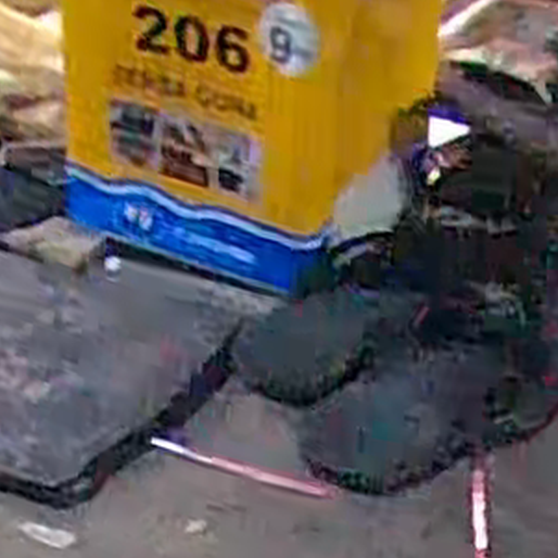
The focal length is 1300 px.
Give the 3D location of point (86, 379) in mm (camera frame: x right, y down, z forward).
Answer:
(-129, 67, 871)

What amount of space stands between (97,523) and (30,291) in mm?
246

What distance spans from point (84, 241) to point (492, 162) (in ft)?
1.045

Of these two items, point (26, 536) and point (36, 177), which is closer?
point (26, 536)

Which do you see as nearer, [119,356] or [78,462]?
[78,462]

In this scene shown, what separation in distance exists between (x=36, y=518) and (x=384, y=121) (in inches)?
15.03

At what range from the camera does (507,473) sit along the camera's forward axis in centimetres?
79.1

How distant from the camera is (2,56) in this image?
43.17 inches

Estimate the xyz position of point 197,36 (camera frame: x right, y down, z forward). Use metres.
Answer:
(-0.053, -0.158, 0.863)

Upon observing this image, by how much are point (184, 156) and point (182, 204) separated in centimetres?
3.8

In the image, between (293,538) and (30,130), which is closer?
(293,538)

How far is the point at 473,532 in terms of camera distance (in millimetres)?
717

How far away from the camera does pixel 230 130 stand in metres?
0.910

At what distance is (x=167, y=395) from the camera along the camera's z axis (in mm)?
865

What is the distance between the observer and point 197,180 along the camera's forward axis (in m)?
0.951

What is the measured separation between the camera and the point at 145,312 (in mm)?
932

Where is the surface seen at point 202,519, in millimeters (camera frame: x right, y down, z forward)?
(-44, 139, 746)

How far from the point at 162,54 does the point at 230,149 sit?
0.081 m

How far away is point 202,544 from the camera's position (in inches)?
28.76

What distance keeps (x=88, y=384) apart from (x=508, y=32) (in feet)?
1.760

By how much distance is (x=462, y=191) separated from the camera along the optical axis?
972mm

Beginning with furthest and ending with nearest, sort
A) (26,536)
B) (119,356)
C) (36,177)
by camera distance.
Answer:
(36,177) > (119,356) > (26,536)

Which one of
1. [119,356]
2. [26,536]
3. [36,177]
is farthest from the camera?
[36,177]
